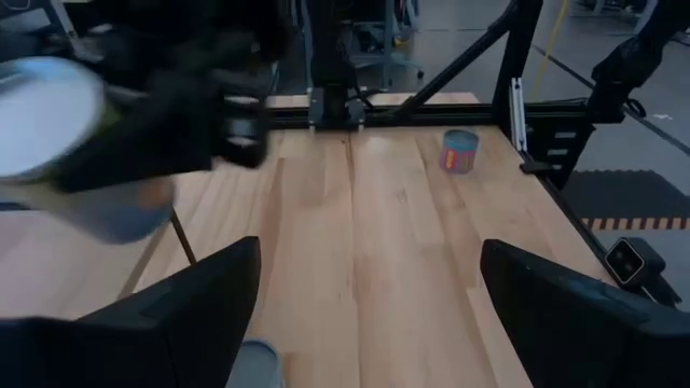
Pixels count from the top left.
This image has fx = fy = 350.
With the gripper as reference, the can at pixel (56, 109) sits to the left.
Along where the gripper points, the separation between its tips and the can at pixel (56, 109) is 2.7 inches.
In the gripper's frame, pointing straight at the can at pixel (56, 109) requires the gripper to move up.
